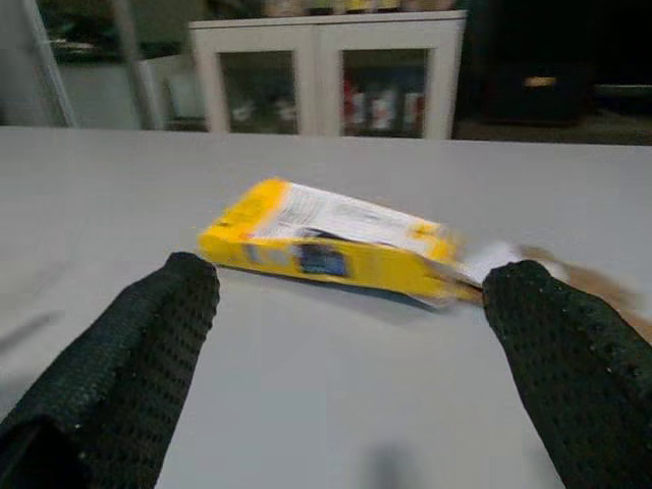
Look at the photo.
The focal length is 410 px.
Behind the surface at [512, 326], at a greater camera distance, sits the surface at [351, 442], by 4.7 inches.
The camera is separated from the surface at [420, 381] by 9.6 inches.
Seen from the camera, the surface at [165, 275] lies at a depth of 3.3 inches.
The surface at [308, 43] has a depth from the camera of 43.4 inches.
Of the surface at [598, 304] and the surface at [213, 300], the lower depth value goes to the surface at [598, 304].
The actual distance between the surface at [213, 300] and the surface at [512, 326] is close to 2.7 inches.
